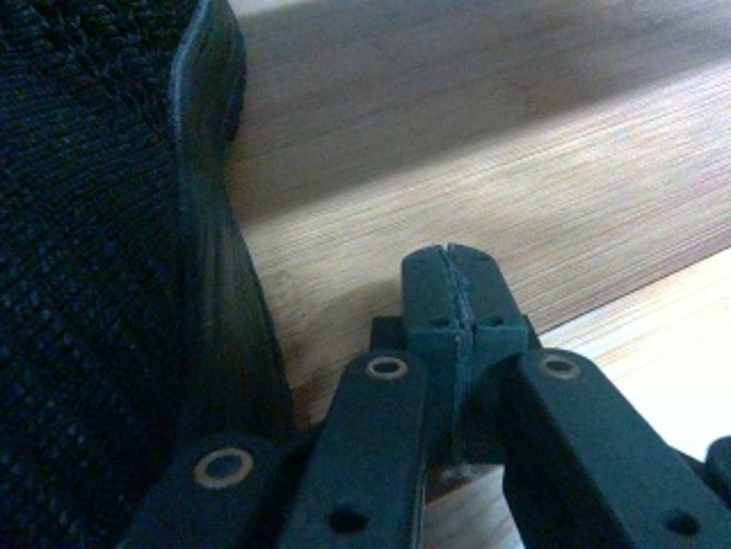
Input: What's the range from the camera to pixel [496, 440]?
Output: approximately 8 centimeters
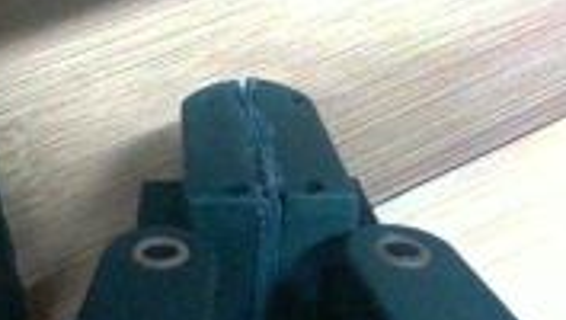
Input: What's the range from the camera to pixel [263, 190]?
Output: approximately 8 centimeters
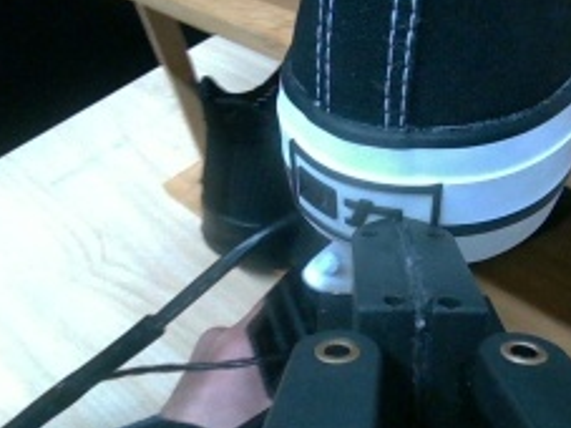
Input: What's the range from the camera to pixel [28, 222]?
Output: approximately 46 centimeters
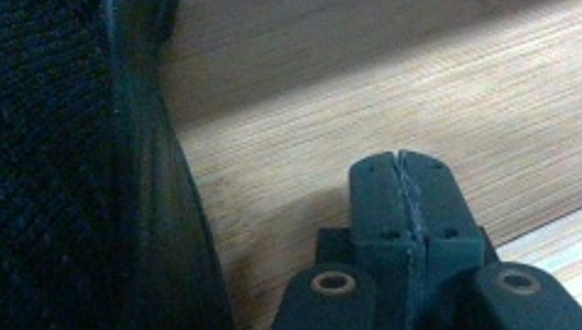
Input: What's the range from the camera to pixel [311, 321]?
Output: approximately 6 centimeters
